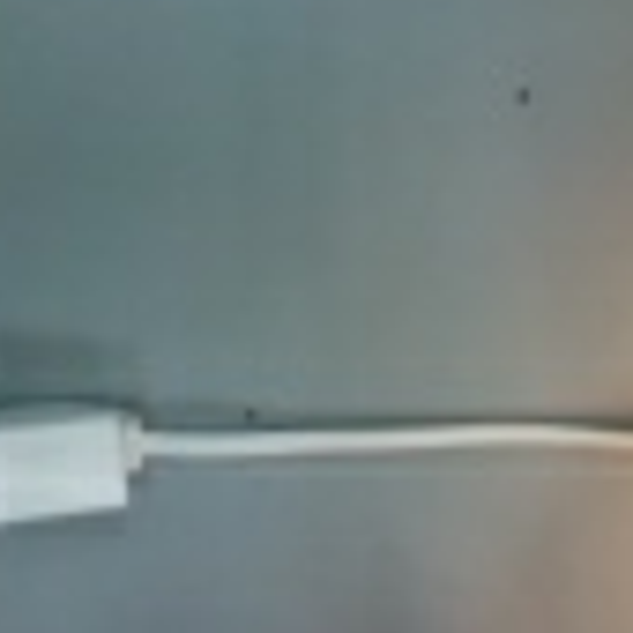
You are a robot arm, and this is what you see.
Report the point-to-point distance between the surface at (398, 480) and the surface at (130, 606).
Answer:
My estimate is 3.9 in.
Straight-line distance, the surface at (420, 197) to the surface at (323, 93)?
Answer:
Around 1.6 in, point to point.
Compare the depth of the surface at (227, 122) and the surface at (130, 606); which is closer to the camera?
Answer:
The surface at (227, 122) is closer to the camera.
is the surface at (323, 93) further away than 20 in from cam
Write 1 for yes and 0 for no.
Answer:
0
How far is the surface at (167, 577) from the surface at (227, 122)?
Answer:
Close to 5.9 in.
For this image, determine the depth of the surface at (577, 122).
Answer:
Roughly 12.8 in from the viewpoint.
distance from camera to the surface at (167, 577)?
Answer:
Its depth is about 14.4 in.
Tell me the distance from the viewpoint to the surface at (398, 480).
Answer:
The surface at (398, 480) sits about 14.1 in away.
